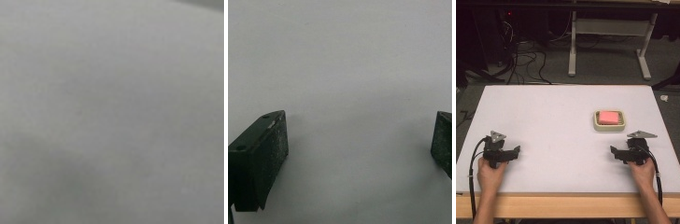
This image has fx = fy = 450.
The spot at (210, 183) has a depth from the camera of 109 millimeters.
The distance between the lens and the spot at (33, 142) is 121 millimeters.
Comparing the spot at (148, 159) with the spot at (70, 42), the object at greater depth is the spot at (70, 42).
